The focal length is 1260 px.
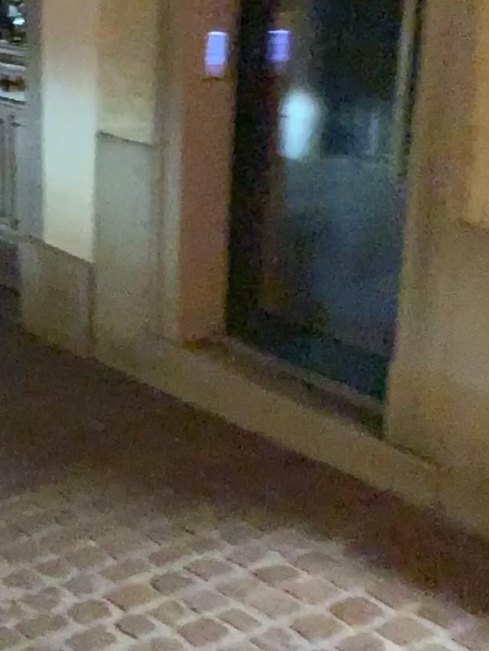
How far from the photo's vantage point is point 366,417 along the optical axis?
11.3 feet

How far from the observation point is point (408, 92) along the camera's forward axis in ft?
10.4

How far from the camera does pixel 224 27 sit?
373 centimetres

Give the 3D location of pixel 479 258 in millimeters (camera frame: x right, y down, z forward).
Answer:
(540, -159, 2973)

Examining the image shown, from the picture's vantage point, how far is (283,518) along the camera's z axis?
313cm

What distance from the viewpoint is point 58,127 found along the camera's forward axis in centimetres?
445

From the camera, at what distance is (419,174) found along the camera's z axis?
309cm

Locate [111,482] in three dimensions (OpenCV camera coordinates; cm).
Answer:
(-35, 41, 333)

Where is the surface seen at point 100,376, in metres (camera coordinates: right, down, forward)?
(-0.48, 0.17, 4.19)

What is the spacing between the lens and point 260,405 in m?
3.72

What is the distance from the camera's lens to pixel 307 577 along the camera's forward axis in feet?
9.30

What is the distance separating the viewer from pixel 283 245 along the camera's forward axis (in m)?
3.81
